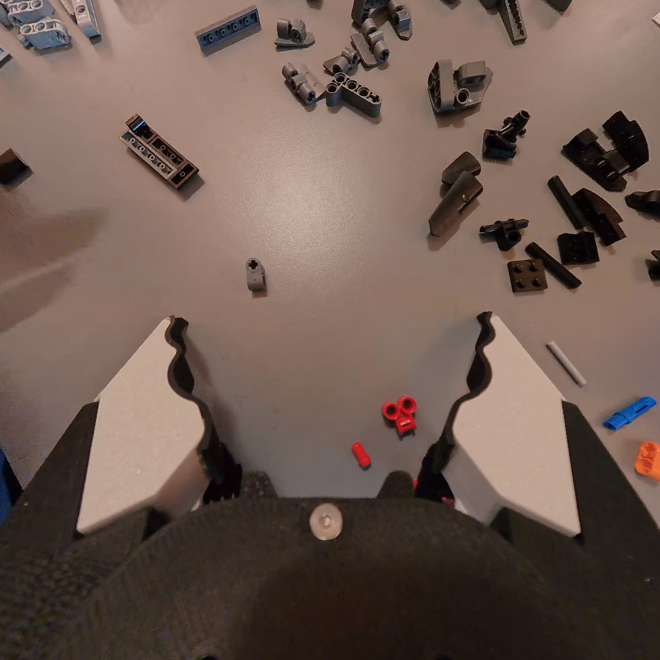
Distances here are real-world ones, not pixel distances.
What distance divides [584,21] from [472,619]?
296 mm

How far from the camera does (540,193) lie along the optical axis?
0.151 metres

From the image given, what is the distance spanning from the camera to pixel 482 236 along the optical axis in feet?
0.486

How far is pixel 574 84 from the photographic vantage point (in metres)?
0.162

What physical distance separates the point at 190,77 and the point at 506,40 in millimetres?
192

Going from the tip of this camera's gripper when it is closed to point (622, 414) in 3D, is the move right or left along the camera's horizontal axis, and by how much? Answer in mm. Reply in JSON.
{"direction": "right", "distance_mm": 134}

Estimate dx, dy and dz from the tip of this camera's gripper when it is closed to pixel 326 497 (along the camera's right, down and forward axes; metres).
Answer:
(-0.002, 0.092, -0.024)

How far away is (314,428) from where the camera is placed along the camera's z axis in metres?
0.133

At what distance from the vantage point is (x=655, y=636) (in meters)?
0.041

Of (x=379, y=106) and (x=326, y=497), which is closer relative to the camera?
(x=326, y=497)

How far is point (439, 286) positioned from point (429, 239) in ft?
0.088

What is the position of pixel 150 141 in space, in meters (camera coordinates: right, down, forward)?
(-0.099, -0.104, 0.153)

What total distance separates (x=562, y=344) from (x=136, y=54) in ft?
0.968

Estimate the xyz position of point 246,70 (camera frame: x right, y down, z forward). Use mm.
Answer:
(-51, -157, 167)

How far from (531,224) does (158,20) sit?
257mm

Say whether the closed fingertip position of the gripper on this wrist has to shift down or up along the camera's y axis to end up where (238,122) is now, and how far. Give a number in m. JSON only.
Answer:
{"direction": "up", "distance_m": 0.106}

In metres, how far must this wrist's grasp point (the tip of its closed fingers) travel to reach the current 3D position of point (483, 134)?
0.130

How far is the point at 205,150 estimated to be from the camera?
0.521ft

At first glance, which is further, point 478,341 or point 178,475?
point 478,341

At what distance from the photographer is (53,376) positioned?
13.9 centimetres

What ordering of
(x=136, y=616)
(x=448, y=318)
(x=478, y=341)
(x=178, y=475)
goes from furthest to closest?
(x=448, y=318), (x=478, y=341), (x=178, y=475), (x=136, y=616)

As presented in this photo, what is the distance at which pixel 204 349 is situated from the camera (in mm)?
140

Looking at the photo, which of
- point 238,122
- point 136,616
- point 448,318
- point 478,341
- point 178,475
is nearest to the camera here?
point 136,616

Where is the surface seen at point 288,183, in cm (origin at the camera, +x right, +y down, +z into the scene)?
(-2.3, -8.2, 15.5)

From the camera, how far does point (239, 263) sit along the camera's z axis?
0.485 feet

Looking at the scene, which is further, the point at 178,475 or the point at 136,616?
the point at 178,475

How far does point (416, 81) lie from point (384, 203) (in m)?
0.082
